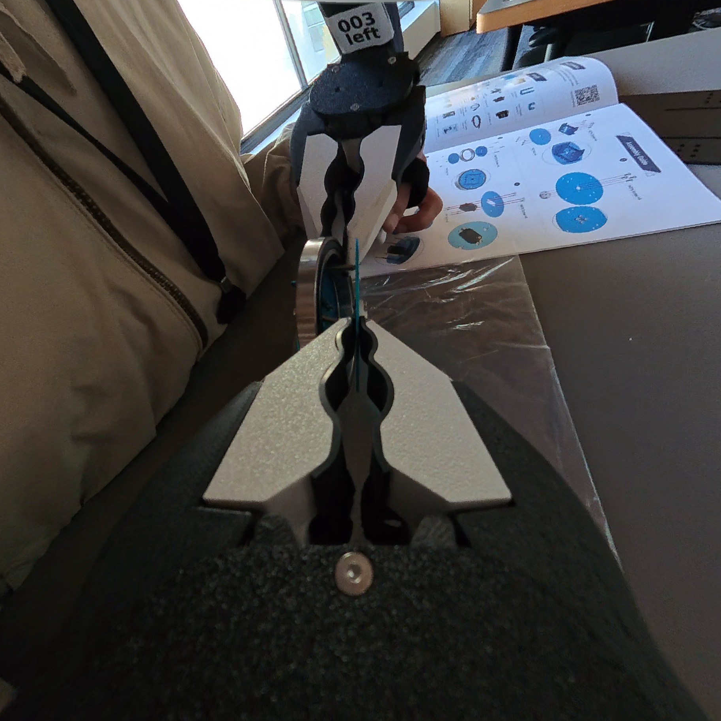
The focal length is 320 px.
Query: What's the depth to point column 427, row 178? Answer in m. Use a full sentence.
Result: The camera is separated from point column 427, row 178 by 0.221 m.
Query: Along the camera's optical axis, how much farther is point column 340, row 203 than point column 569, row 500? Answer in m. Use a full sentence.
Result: Subtracting the depth of point column 569, row 500 from that of point column 340, row 203 gives 0.173 m.
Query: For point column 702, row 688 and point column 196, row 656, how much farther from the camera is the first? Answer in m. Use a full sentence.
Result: The distance from the camera to point column 702, row 688 exceeds that to point column 196, row 656 by 0.065 m.
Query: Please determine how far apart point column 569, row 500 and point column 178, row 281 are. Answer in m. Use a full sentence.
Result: Taking depth into account, point column 569, row 500 and point column 178, row 281 are 0.260 m apart.
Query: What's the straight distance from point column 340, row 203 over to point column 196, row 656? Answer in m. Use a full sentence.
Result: The 3D distance between point column 340, row 203 and point column 196, row 656 comes to 0.251 m.
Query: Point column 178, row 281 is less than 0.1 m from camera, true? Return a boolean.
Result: False
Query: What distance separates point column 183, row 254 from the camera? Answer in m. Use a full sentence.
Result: The z-distance from the camera to point column 183, row 254 is 0.241 m.
